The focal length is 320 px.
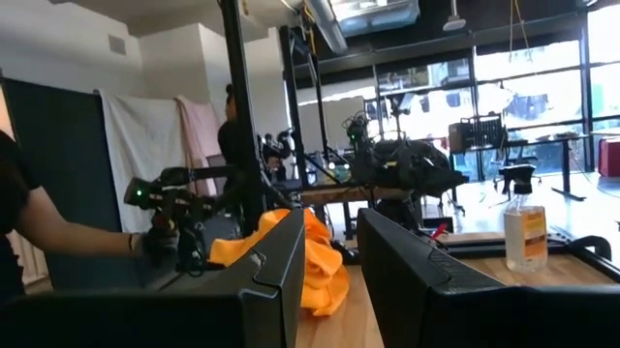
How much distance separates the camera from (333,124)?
4.379 m

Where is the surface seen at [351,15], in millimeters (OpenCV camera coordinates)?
(567, -2037, 4091)

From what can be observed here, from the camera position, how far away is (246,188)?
0.859m

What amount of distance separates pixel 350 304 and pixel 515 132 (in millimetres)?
4827

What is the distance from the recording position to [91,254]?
79.6 centimetres

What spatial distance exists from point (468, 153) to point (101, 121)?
14.085 ft

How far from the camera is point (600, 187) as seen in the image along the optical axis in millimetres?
3992

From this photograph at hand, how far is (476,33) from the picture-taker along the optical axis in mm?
4452

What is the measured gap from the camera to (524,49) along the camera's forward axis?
435.1 centimetres

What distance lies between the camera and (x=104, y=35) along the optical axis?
11.576ft

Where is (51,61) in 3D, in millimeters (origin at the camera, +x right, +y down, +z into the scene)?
(-2391, -1036, 2919)

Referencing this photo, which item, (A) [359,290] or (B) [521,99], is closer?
(A) [359,290]

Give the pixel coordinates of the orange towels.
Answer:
[310, 261]

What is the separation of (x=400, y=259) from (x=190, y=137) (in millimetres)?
3991

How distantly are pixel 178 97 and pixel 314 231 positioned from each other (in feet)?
11.995

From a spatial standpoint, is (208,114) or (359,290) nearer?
(359,290)

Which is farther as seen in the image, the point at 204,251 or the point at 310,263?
the point at 204,251

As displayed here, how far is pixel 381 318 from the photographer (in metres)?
0.085
